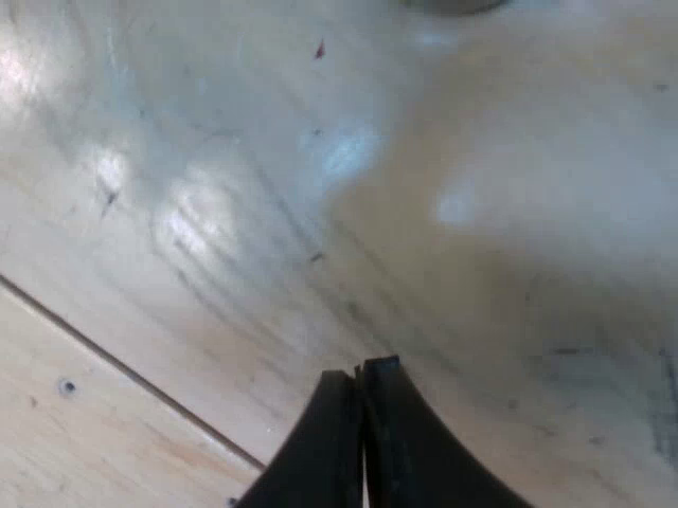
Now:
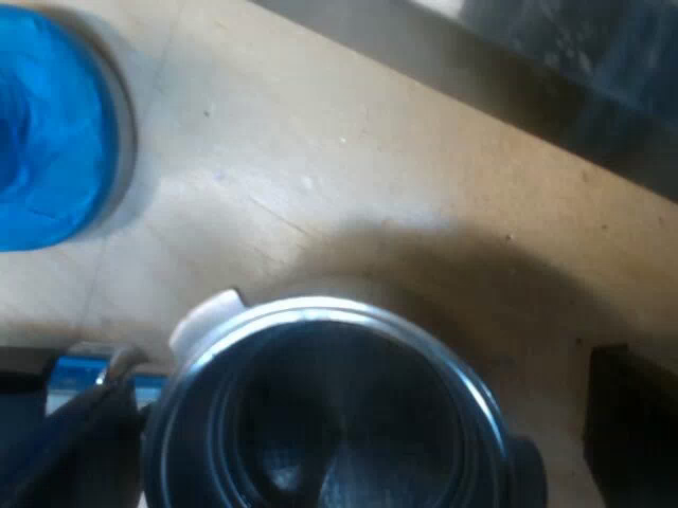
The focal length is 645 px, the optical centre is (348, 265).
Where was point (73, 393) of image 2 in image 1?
out of view
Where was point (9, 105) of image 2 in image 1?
out of view
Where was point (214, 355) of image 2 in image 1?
out of view
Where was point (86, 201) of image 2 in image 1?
out of view
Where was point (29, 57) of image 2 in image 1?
out of view
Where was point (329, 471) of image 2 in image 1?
out of view
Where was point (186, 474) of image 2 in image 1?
out of view
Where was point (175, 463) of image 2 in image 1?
out of view
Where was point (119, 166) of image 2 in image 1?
out of view
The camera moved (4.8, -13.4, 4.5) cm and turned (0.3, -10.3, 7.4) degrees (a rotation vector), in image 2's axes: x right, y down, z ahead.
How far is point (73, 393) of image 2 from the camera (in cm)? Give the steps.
In image 1: out of view, so can't triangulate
Estimated depth ~ 13.0 cm
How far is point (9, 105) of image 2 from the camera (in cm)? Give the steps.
In image 1: out of view, so can't triangulate
Estimated depth ~ 12.0 cm
